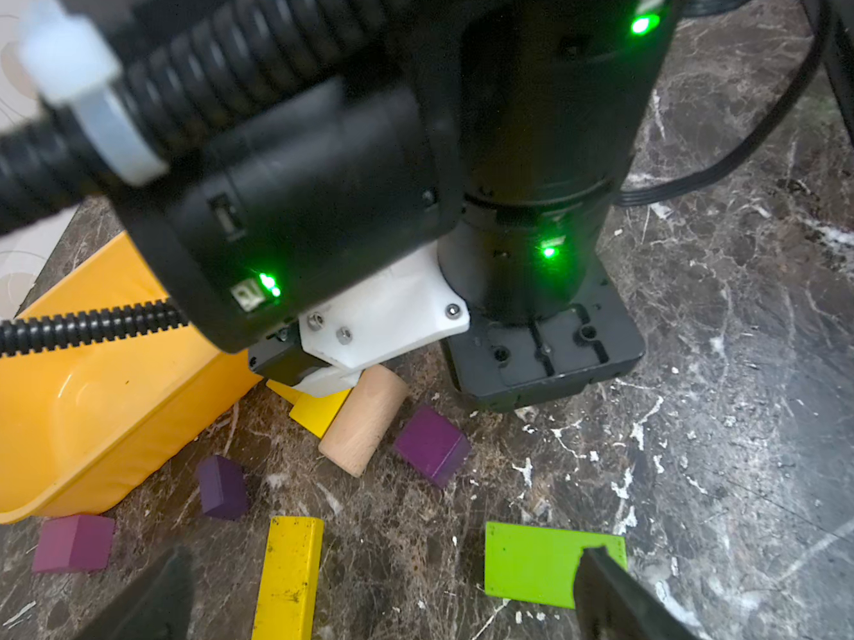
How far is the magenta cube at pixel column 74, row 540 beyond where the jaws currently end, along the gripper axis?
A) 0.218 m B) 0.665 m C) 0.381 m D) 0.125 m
D)
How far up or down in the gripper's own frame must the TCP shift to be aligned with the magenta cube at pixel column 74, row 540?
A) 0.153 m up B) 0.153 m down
B)
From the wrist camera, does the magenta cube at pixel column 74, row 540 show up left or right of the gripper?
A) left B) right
A)
